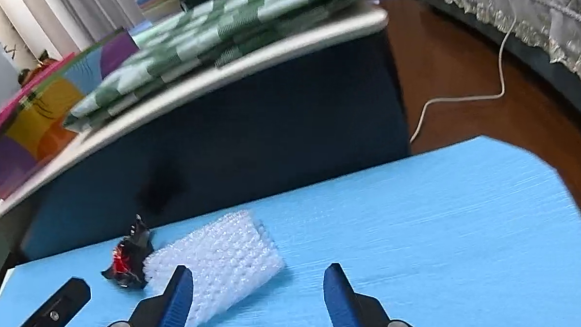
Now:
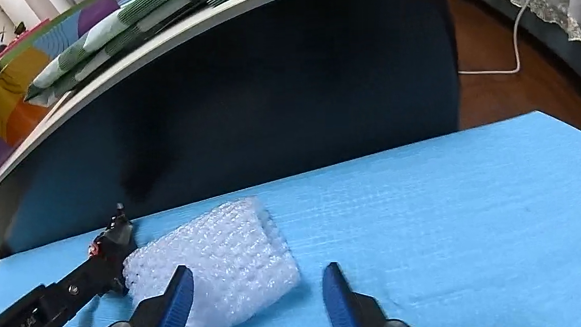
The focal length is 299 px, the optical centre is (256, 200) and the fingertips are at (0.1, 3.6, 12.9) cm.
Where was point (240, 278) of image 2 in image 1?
[240, 266]
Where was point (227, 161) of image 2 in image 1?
[228, 182]
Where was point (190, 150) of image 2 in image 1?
[199, 174]
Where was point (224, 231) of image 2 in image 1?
[228, 232]
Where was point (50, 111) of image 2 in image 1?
[79, 136]
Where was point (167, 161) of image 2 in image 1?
[180, 182]
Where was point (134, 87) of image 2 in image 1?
[158, 125]
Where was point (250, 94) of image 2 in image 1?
[245, 133]
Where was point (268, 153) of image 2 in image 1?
[260, 176]
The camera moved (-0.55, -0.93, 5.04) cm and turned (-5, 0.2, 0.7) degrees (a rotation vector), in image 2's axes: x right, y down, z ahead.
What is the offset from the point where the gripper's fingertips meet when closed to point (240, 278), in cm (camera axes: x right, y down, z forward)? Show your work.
Same point in image 1: (240, 266)
Lens distortion: small
Corrected for the turn = (240, 266) rotated by (5, -0.2, -0.7) degrees = (240, 239)
Shift in y = 239 - 278 = -39 px
Pixels from centre = 239 - 200 = 39 px
Depth = (focal length * move down - pixels from centre * move ahead) / shift = (299 * (-0.93) - 39 * 5.04) / (-39) = (-278.07 - 196.56) / (-39) = -474.63 / (-39) = 12.2 cm
Right of the camera = (x - centre x) * depth / focal length = (240 - 256) * 12.2 / 299 = -0.7 cm
Down from the camera = (y - centre y) * depth / focal length = (278 - 200) * 12.2 / 299 = 3.2 cm
From the fingertips = (right, down, depth) - fingertips = (-0.7, 3.2, 12.2) - (0.1, 3.6, 12.9) = (-0.8, -0.4, -0.7) cm
Between the fingers? yes
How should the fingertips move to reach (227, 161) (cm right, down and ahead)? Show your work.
Same point in image 1: (228, 182)
Lens distortion: small
Corrected for the turn = (228, 182) rotated by (5, -0.2, -0.7) degrees = (226, 156)
Shift in y = 156 - 161 = -5 px, too small to triangulate
Estimated depth ≈ 16.6 cm
Right of the camera = (x - centre x) * depth / focal length = (227 - 256) * 16.6 / 299 = -1.6 cm
Down from the camera = (y - centre y) * depth / focal length = (161 - 200) * 16.6 / 299 = -2.2 cm
From the fingertips = (right, down, depth) - fingertips = (-1.6, -2.2, 16.6) - (0.1, 3.6, 12.9) = (-1.7, -5.8, 3.7) cm
Between the fingers? no
